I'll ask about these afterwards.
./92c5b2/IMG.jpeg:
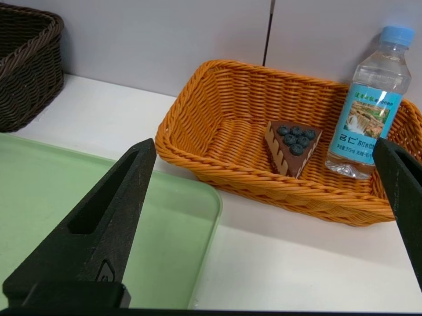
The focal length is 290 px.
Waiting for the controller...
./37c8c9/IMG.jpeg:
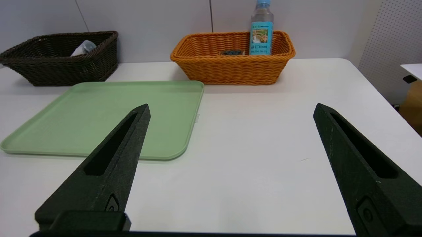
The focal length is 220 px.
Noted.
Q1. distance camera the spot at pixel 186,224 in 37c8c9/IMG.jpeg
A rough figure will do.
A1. 0.27 metres, roughly.

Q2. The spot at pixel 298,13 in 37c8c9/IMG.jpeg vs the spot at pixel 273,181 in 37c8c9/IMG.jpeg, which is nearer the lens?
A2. The spot at pixel 273,181 in 37c8c9/IMG.jpeg, by the look of it.

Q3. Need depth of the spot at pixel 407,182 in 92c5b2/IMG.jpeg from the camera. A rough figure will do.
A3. Its depth is about 0.09 metres.

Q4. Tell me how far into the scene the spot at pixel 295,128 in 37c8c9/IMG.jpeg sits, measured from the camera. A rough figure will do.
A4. Estimated at 0.40 metres.

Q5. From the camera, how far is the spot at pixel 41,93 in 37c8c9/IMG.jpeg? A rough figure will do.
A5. About 0.61 metres.

